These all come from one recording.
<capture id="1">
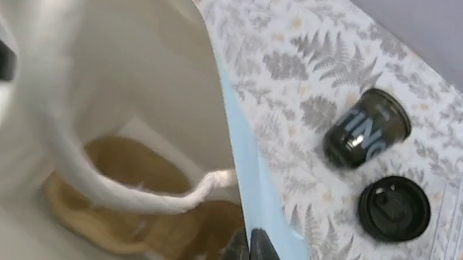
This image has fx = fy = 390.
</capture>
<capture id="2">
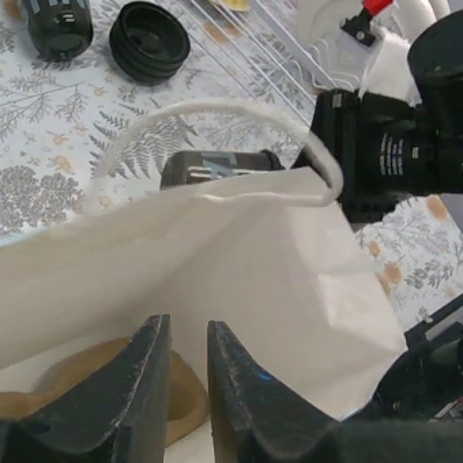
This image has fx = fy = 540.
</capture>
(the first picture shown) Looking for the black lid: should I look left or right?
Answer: Right
